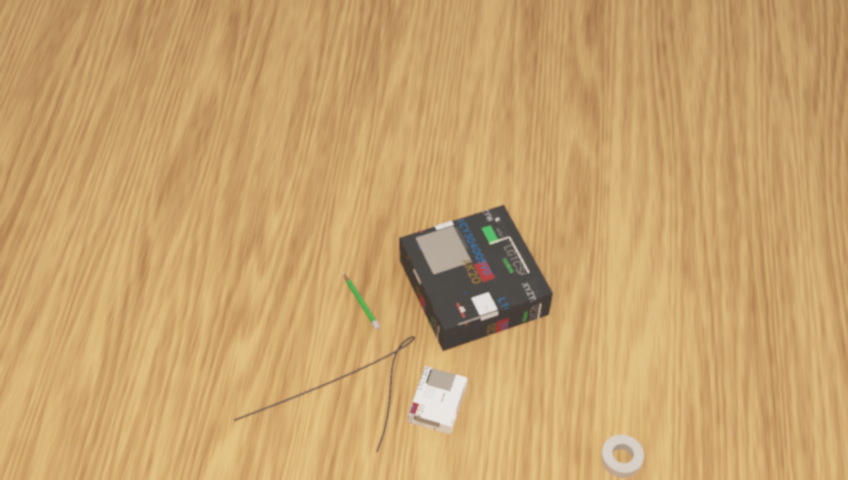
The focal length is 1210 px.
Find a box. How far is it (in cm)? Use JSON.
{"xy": [474, 277], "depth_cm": 190.4}
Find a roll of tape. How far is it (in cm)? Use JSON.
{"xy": [622, 467], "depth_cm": 176.7}
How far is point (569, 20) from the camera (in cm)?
234.0
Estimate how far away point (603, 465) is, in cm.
178.6
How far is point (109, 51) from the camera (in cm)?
227.5
